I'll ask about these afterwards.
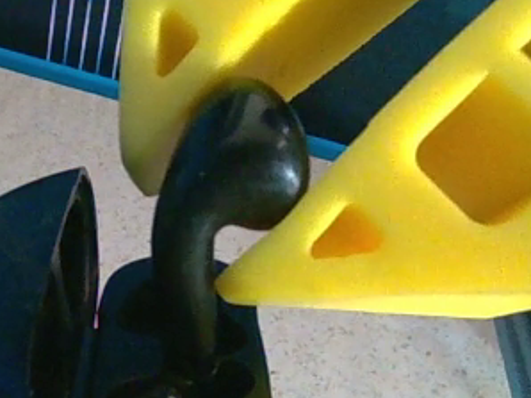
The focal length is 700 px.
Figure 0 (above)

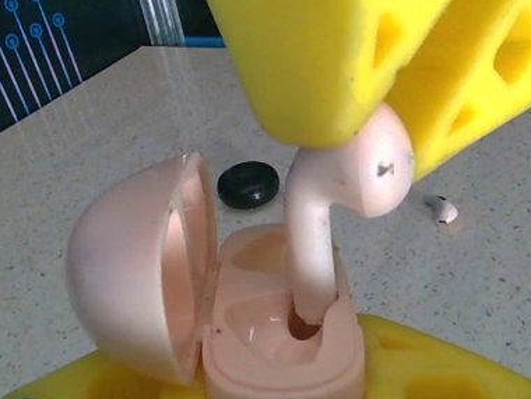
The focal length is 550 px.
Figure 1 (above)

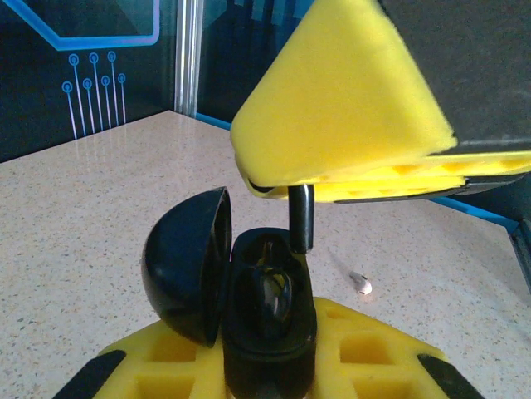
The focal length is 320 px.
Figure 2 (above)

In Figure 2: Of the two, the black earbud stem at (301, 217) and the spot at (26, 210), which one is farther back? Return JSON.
{"result": "spot at (26, 210)"}
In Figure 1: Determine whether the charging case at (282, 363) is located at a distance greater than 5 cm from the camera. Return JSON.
{"result": true}
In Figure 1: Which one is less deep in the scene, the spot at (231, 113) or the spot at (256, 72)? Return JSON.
{"result": "spot at (256, 72)"}
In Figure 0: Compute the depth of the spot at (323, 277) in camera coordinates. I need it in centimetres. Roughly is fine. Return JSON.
{"result_cm": 7}
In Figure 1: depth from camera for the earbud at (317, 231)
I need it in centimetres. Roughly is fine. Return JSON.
{"result_cm": 7}
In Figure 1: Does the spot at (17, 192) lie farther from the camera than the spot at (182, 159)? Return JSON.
{"result": true}
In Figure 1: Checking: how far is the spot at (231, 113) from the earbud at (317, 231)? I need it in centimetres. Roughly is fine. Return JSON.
{"result_cm": 50}
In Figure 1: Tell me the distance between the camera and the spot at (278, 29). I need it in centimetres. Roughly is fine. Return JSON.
{"result_cm": 6}
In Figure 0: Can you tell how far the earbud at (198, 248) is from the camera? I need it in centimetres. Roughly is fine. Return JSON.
{"result_cm": 7}
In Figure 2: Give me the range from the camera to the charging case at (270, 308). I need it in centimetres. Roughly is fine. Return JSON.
{"result_cm": 6}
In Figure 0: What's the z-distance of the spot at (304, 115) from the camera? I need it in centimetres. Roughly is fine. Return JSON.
{"result_cm": 71}
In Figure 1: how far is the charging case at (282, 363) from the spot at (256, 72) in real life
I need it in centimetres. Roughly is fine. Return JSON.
{"result_cm": 4}
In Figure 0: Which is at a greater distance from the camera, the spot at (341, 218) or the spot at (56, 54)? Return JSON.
{"result": "spot at (56, 54)"}
